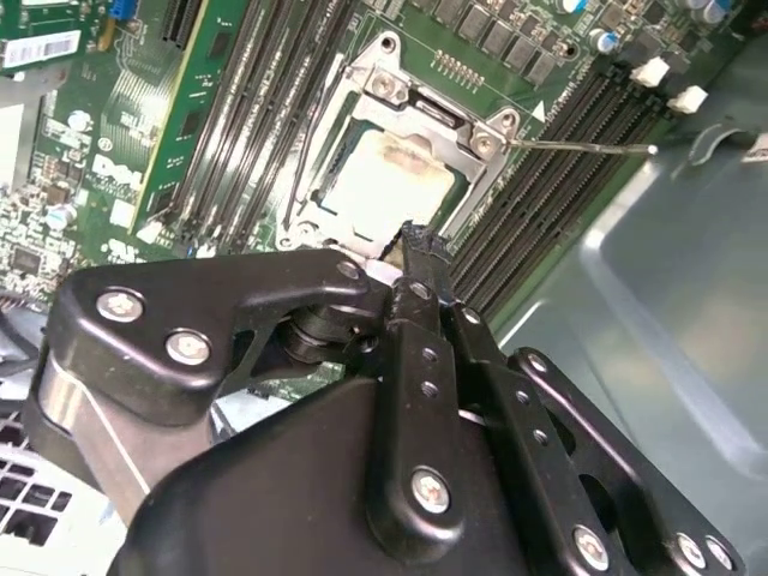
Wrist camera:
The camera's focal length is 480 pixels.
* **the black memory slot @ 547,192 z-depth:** 208 mm
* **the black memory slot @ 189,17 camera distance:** 163 mm
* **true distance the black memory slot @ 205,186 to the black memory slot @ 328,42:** 77 mm
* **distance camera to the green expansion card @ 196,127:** 179 mm
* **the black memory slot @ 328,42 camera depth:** 173 mm
